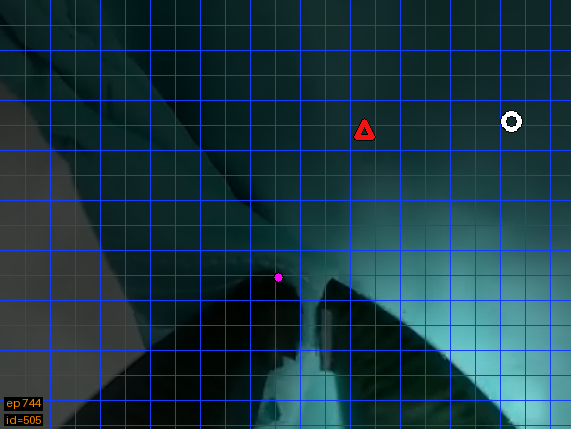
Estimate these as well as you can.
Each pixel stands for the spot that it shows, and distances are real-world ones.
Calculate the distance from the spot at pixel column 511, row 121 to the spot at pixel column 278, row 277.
~60 millimetres
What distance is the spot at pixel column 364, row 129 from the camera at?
~129 millimetres
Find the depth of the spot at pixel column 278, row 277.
~132 millimetres
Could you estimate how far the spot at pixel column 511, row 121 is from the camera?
~125 millimetres
